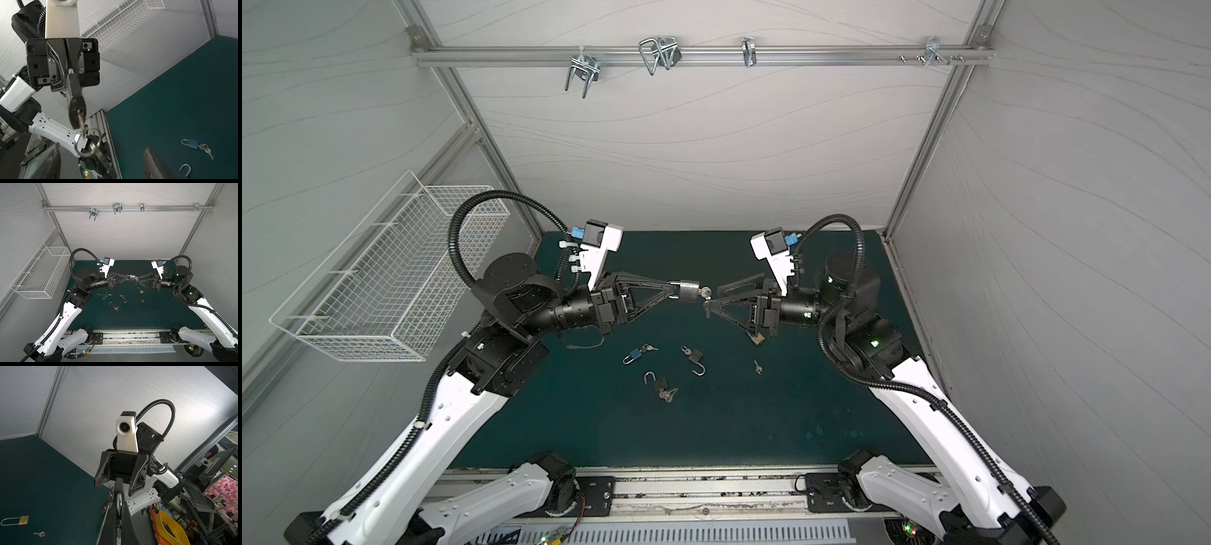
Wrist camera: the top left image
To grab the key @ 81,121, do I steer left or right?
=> left
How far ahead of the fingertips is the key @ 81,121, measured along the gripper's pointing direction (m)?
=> 0.019 m
